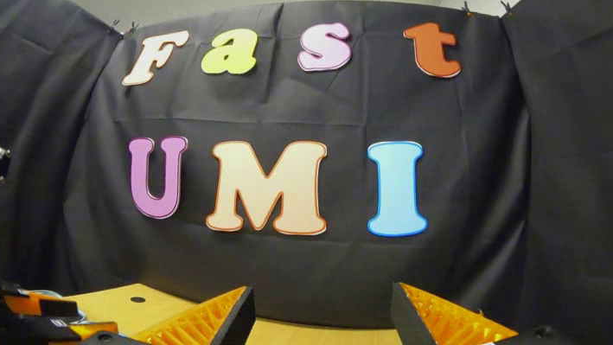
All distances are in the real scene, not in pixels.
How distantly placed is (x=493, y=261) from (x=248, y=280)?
0.786m

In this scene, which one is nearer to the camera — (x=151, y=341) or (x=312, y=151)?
(x=151, y=341)

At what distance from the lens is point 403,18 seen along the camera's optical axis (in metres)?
0.873

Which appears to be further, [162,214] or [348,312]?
[162,214]

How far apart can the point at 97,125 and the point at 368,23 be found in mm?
1212

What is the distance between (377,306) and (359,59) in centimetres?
92.0

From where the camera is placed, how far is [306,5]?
0.953 m

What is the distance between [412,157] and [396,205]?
171mm

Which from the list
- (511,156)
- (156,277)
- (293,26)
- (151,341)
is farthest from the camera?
(293,26)

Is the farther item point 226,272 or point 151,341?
point 226,272

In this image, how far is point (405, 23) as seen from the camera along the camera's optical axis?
867mm

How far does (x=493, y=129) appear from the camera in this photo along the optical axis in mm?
740

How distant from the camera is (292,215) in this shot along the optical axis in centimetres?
79.6

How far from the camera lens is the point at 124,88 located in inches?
37.50

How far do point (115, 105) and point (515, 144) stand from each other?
1553 mm

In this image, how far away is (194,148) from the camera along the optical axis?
2.811 feet

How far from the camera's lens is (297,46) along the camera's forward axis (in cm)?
91.4

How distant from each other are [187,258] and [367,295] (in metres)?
0.580

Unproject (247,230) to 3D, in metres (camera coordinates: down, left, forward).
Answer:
(0.198, 0.178, 0.802)

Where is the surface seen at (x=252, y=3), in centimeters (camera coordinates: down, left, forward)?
(-174.6, 53.2, 204.3)

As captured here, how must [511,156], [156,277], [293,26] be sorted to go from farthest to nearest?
[293,26] → [156,277] → [511,156]

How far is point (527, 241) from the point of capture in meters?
0.669

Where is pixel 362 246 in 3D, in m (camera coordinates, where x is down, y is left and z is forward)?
(0.245, -0.160, 0.760)
